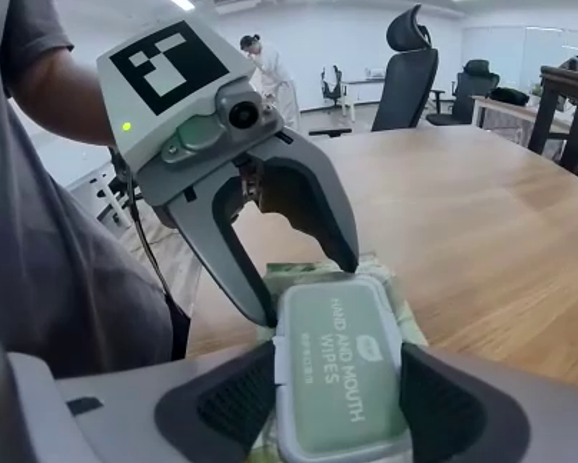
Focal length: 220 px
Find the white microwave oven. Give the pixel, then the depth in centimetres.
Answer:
This photo doesn't show any white microwave oven.
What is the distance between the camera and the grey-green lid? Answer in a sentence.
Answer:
I'd estimate 9.3cm.
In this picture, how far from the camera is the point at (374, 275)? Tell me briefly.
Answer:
Estimated at 13.9cm.
